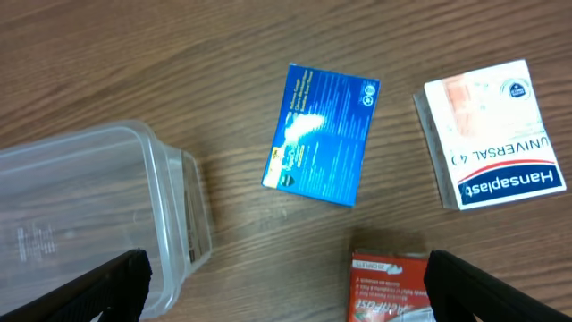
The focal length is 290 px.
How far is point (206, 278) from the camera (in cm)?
28.1
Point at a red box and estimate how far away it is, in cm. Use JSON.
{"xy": [389, 286], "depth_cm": 23.0}
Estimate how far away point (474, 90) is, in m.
0.234
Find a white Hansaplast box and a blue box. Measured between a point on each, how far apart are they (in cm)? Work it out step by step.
White Hansaplast box: at (486, 134), depth ≈ 22.9 cm
Blue box: at (321, 134), depth ≈ 25.0 cm
Gap in the image plane ≈ 12.9 cm
Depth gap = 25.0 - 22.9 = 2.1 cm
Distance = √(gap in the image plane² + depth gap²) = √(12.9² + 2.1²) = 13.1 cm
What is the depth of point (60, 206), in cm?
30.6
